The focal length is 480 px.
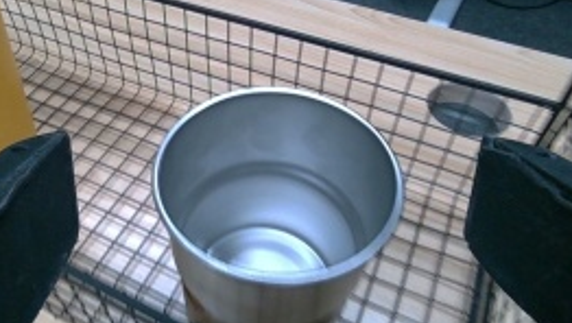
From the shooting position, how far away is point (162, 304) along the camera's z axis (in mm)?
207

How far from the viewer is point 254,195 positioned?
0.215 meters

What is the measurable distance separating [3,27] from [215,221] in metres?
0.131

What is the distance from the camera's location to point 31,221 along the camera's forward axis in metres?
0.070

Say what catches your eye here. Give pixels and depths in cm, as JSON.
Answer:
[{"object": "silver cup", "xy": [278, 208], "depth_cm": 22.0}]

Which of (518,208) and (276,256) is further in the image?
(276,256)

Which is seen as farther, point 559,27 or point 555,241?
point 559,27

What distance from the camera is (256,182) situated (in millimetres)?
210

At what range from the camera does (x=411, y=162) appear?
27.3 cm

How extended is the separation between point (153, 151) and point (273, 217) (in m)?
0.087

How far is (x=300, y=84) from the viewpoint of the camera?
12.35 inches

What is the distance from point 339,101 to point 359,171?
13.3 centimetres

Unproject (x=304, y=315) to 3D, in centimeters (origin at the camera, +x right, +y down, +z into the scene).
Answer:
(0.5, 4.6, 14.7)

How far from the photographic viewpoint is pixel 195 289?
0.152 m

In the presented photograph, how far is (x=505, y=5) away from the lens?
1584 mm

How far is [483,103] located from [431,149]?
59mm

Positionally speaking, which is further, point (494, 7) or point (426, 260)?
point (494, 7)

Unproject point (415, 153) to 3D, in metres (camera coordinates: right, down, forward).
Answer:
(0.072, -0.005, 0.276)
